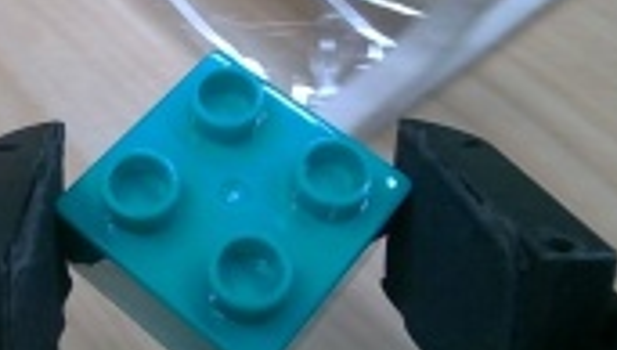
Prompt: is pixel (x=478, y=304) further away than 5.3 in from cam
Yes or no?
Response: No

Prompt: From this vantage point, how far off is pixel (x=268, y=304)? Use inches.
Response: Around 3.2 in

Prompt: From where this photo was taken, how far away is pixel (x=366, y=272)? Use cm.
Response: Around 17.0 cm

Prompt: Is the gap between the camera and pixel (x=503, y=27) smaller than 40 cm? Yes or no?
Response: Yes

